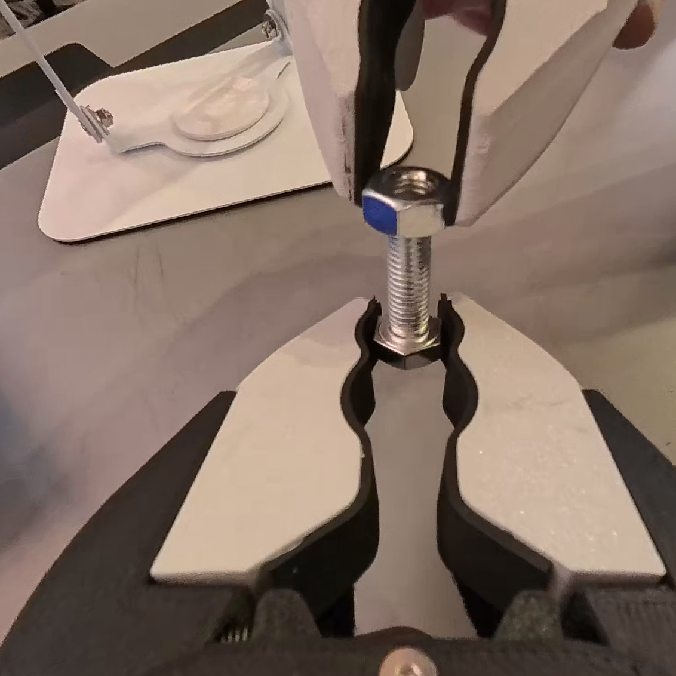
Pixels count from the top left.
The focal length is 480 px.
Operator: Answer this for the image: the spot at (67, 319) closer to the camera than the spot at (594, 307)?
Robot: No
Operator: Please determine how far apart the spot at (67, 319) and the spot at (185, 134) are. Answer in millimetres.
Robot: 133 millimetres
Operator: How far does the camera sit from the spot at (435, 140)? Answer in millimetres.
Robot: 283 millimetres
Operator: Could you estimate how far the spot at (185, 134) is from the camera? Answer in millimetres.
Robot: 319 millimetres
